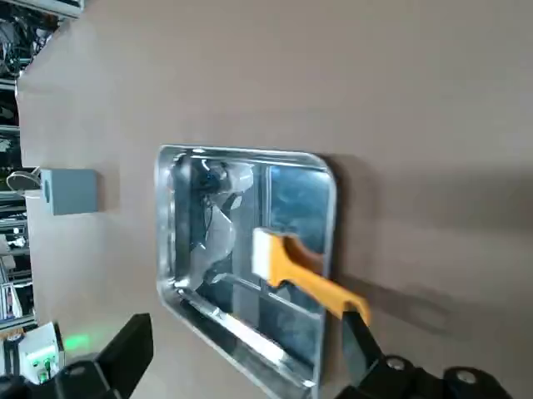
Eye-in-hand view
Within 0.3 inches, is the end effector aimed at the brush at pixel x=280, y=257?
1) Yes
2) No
2

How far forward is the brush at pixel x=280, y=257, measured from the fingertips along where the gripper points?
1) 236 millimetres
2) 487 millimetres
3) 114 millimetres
3

